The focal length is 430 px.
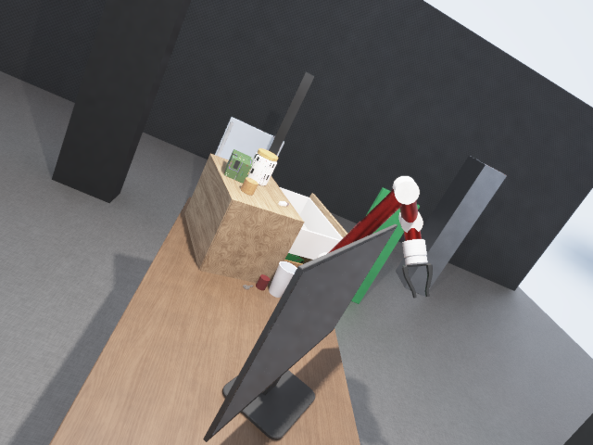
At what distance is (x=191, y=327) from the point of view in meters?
1.124

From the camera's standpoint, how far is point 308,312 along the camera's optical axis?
0.839m

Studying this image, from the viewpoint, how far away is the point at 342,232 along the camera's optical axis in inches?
62.56

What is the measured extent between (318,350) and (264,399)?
327 millimetres

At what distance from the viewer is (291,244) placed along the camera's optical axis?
4.782ft

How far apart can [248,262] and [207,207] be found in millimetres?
243

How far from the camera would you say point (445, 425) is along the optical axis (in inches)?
98.65

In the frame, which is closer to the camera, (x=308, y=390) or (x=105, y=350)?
(x=105, y=350)

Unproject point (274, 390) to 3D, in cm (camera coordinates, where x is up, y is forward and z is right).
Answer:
(-40.5, 104.6, -5.2)

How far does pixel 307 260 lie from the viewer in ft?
5.491

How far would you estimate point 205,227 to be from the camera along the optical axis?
4.750 feet

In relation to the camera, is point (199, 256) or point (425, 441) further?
point (425, 441)

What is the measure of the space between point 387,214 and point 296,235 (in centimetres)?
31.7

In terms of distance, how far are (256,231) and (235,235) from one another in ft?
0.218

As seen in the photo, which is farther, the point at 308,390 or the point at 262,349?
the point at 308,390

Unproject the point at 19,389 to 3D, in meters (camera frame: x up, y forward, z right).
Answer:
(-0.581, 1.511, -0.961)

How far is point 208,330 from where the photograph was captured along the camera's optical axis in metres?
1.147
